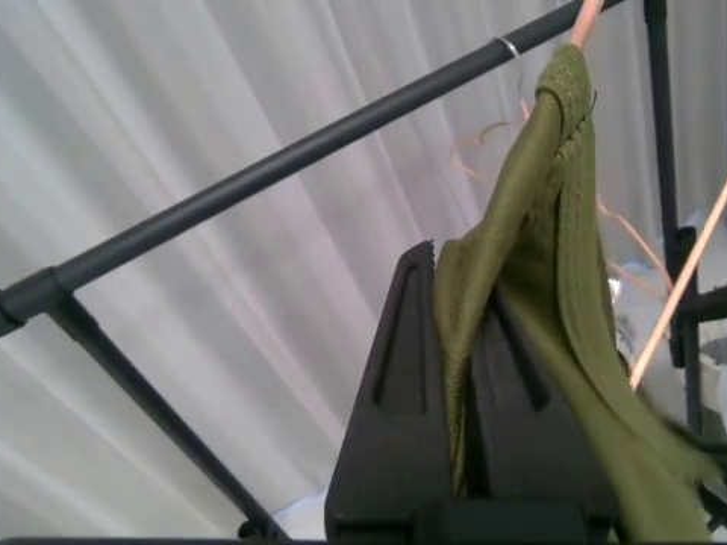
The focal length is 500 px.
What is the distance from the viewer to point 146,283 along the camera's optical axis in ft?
3.392

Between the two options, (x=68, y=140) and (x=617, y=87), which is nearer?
(x=68, y=140)

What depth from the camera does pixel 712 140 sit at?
1587 mm

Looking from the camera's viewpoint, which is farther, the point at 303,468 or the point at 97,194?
the point at 303,468

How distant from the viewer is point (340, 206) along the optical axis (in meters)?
1.134

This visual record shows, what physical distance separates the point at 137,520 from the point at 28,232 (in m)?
0.748

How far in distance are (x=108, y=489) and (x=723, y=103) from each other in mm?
2105

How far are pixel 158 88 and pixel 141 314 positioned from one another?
0.458 meters

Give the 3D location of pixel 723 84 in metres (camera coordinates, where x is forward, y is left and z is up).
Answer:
(1.491, -1.162, 0.611)

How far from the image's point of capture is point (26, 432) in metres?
1.040

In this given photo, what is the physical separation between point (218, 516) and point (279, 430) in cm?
28.1

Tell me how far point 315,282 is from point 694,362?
807 mm

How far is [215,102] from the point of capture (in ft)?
3.135

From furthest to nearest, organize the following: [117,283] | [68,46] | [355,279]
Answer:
[355,279] > [117,283] > [68,46]

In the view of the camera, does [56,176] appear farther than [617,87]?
No

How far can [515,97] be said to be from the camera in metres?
1.233

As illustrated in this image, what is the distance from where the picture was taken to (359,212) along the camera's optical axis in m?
1.164

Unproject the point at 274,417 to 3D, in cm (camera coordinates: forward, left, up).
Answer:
(129.3, 22.9, -37.8)

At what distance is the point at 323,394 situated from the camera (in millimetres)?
1320

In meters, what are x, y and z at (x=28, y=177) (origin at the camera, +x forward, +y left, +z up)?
(0.882, 0.579, 0.164)

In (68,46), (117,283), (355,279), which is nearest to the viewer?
(68,46)

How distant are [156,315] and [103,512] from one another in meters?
0.514

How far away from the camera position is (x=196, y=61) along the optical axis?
90.6 cm
